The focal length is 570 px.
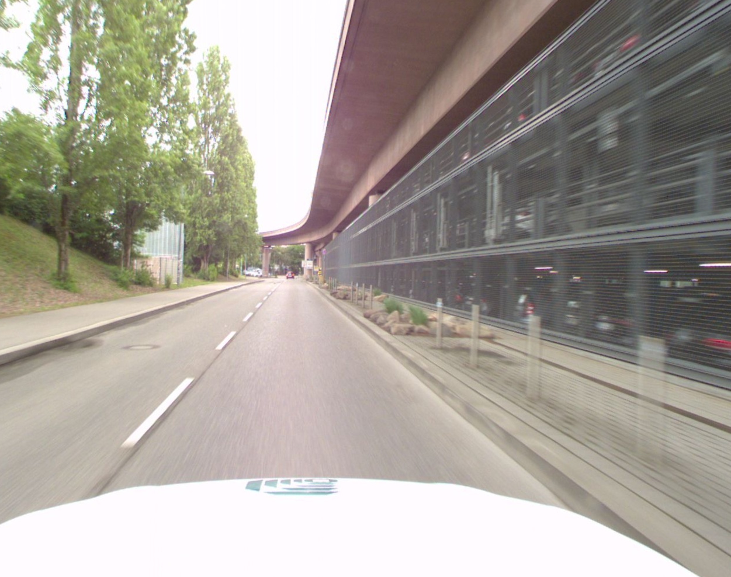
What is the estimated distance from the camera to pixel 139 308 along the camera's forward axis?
18918 mm

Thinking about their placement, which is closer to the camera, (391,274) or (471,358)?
(471,358)

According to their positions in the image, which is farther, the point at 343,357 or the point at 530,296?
the point at 530,296

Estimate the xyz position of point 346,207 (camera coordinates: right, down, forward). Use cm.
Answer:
(-260, -974, 6835)

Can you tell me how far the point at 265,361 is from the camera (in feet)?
31.2

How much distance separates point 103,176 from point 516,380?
21170 mm

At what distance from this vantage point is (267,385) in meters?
7.53

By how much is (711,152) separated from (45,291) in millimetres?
22218

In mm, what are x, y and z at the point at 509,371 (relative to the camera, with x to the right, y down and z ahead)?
(1926, 1123, 8277)

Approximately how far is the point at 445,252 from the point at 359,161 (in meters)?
27.6

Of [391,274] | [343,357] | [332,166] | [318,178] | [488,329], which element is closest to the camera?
[343,357]

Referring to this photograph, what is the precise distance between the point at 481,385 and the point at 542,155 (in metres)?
6.81

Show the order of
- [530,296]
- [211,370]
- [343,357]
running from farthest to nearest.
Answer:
[530,296] > [343,357] > [211,370]

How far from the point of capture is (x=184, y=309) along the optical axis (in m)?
21.3

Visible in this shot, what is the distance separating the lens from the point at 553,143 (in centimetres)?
1176

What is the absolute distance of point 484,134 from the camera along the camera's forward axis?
52.6 ft

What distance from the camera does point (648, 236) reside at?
8675 millimetres

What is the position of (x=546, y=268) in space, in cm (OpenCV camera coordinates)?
(351, -41, 1195)

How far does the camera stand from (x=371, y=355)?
10.4m

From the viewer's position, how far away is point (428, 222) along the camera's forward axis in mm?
22135

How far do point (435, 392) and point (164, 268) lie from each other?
128 ft

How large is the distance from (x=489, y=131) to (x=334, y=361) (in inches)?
343

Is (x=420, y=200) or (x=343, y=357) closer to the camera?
(x=343, y=357)
